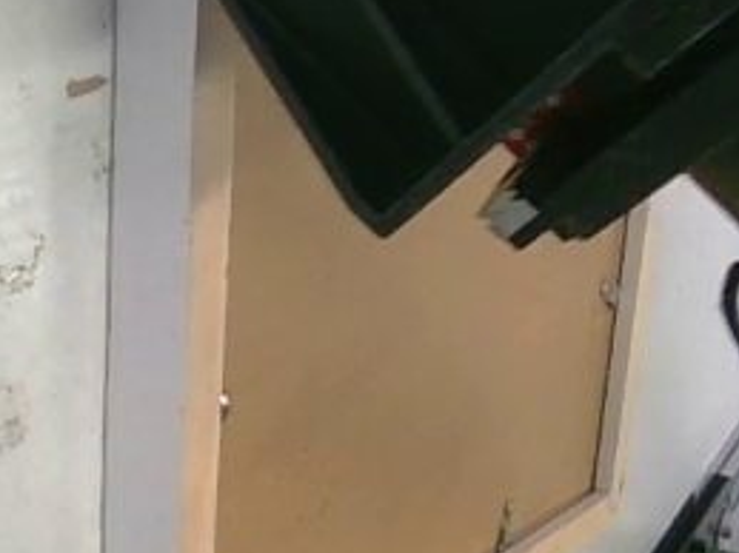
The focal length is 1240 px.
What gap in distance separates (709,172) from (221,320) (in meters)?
0.10

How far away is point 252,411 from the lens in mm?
304

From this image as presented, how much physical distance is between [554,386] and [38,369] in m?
0.29

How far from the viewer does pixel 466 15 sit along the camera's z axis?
203mm

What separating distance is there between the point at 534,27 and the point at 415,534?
23.7 cm

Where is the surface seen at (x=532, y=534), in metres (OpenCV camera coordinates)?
(0.063, 0.102, 0.496)

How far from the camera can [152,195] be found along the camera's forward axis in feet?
0.84

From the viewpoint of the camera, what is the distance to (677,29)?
0.18 meters

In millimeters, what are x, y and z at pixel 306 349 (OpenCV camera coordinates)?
(-17, 19, 324)

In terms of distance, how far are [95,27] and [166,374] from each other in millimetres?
72

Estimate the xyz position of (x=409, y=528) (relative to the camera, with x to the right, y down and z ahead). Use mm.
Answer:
(12, 81, 396)

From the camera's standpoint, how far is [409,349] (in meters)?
0.38

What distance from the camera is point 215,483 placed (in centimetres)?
27.1

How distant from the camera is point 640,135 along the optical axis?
0.20m

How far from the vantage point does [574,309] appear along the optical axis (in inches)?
19.91

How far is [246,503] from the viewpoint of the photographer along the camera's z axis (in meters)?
0.30

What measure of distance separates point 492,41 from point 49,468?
0.404 ft
